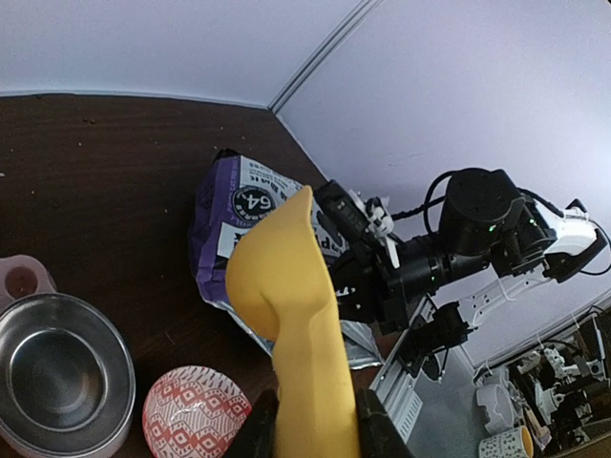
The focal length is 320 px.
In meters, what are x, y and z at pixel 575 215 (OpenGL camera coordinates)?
(0.386, 0.035, -0.366)

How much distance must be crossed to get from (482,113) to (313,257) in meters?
0.766

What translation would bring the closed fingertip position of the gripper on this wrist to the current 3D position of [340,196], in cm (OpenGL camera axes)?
(2.1, 8.9, -17.3)

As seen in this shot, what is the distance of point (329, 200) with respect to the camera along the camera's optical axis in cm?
26.3

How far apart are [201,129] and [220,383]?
52.2 cm

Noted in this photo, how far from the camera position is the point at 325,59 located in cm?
85.2

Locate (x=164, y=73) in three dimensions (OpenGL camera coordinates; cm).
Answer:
(-31.5, 34.9, -57.0)

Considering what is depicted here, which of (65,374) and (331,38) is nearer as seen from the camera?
(65,374)

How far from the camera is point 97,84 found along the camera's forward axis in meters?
0.469

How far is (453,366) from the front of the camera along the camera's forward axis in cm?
74.6

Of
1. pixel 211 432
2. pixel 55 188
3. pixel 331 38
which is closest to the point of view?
pixel 211 432

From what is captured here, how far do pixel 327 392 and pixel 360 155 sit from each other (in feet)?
2.773

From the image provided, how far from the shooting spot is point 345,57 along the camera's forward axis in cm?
82.4

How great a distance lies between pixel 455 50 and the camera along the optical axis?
670 mm

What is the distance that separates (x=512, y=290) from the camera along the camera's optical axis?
1.651ft

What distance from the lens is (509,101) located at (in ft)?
2.093

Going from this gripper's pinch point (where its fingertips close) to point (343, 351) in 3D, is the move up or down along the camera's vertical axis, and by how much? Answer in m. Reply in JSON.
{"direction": "up", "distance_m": 0.018}

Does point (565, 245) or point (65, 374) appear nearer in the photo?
point (65, 374)

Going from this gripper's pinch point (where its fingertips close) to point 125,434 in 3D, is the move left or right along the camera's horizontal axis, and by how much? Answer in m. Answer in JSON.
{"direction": "left", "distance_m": 0.168}

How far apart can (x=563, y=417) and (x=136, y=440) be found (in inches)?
168.06

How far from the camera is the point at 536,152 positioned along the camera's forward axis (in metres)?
0.634

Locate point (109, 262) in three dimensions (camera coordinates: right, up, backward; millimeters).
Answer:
(-248, -29, -336)

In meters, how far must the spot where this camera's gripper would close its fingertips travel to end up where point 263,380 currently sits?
0.332

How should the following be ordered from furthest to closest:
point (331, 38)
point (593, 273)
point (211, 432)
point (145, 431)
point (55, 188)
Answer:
point (331, 38) > point (593, 273) > point (55, 188) > point (211, 432) > point (145, 431)

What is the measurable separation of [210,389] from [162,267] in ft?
0.589

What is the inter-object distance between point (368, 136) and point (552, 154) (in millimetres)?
494

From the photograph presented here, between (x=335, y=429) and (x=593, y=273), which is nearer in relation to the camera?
(x=335, y=429)
